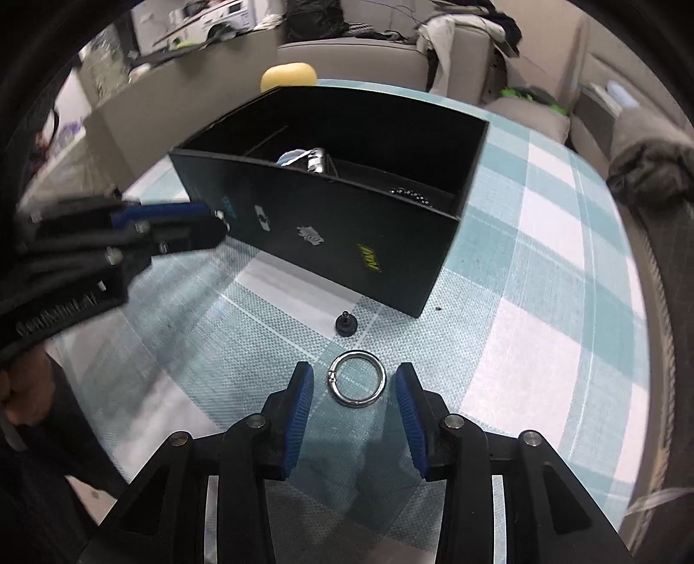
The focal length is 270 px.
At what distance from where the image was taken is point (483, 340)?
13.6 cm

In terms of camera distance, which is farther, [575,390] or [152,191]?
[152,191]

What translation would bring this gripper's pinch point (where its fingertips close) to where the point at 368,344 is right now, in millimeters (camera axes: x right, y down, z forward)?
(6, -14, 7)

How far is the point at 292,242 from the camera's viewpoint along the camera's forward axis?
14.1 cm

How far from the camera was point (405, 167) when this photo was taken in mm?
191

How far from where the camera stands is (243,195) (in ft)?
0.403

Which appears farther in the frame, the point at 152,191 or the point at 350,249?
the point at 152,191

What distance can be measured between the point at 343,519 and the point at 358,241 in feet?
0.423

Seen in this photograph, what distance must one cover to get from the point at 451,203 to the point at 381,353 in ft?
0.424

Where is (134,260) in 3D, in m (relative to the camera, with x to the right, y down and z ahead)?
(-0.077, -0.014, 0.069)

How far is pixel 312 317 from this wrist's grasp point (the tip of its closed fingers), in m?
0.039

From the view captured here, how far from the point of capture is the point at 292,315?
0.145 metres

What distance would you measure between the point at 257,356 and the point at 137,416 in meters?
0.093

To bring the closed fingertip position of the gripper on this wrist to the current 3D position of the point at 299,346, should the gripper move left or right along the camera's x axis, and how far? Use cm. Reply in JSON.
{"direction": "left", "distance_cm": 3.0}

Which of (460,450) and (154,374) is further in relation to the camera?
(154,374)

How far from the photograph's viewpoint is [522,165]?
232 mm

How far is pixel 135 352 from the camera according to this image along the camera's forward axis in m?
0.131

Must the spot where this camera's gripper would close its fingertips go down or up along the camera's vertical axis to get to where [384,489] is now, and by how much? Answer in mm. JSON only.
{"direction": "down", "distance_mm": 51}

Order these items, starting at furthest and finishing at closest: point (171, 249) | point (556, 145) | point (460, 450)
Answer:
point (556, 145), point (171, 249), point (460, 450)

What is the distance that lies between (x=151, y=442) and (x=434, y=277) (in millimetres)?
177

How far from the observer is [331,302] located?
0.148 m

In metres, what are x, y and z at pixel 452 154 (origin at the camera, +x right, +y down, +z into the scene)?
(0.070, -0.105, 0.162)

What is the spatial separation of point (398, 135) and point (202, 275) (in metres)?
0.172

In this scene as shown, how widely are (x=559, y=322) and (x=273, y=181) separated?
0.617 ft

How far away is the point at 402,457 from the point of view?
0.108m

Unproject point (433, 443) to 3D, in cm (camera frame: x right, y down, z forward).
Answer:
(2.4, 4.4, 7.1)

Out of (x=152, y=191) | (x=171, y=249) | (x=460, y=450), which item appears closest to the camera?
(x=460, y=450)
